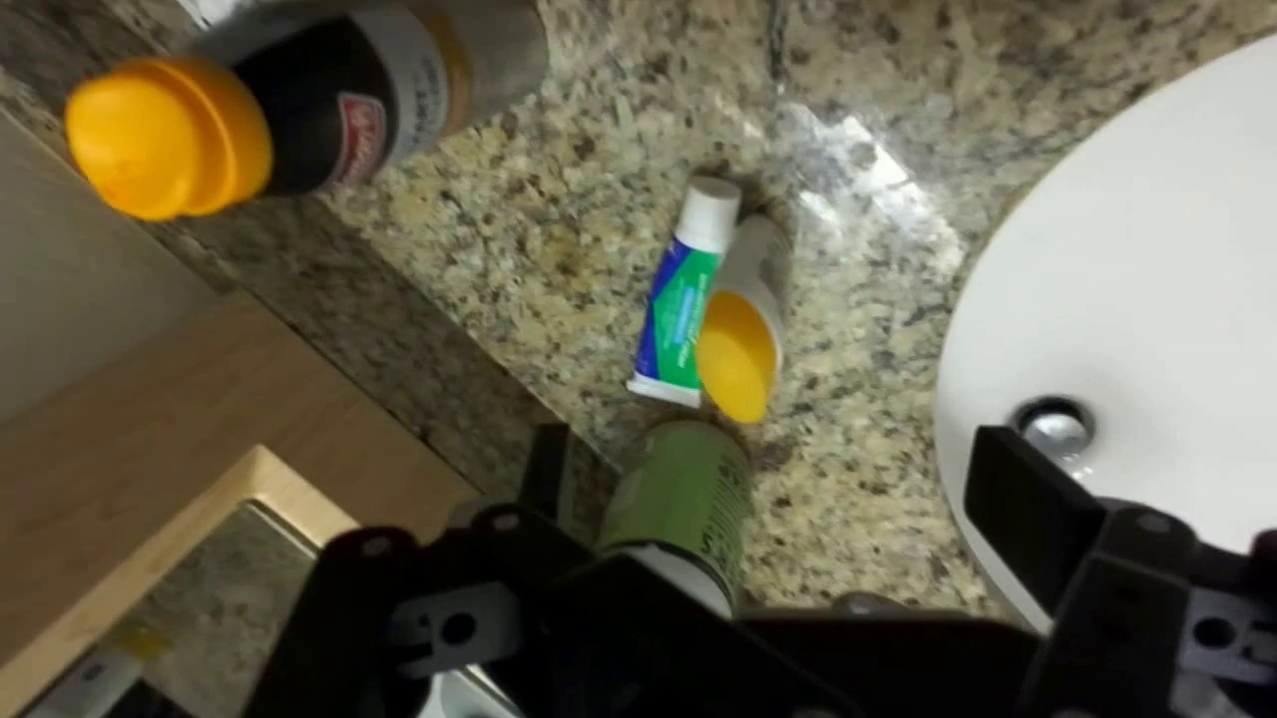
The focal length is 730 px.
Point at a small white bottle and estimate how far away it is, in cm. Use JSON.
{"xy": [742, 327], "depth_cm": 24.1}
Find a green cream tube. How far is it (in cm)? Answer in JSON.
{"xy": [675, 517], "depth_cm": 31.9}
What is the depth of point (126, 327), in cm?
28.9
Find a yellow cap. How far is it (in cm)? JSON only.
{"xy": [166, 121], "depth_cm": 15.7}
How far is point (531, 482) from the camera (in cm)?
13.0
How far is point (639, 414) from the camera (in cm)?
39.9
